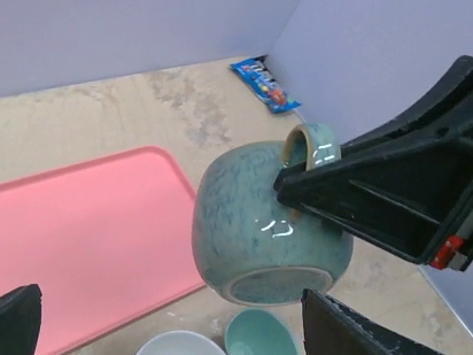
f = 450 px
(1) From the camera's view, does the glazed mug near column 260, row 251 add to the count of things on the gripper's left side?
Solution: no
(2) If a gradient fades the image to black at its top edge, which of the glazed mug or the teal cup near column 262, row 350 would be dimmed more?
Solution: the glazed mug
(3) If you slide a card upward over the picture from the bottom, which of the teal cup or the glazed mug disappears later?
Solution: the glazed mug
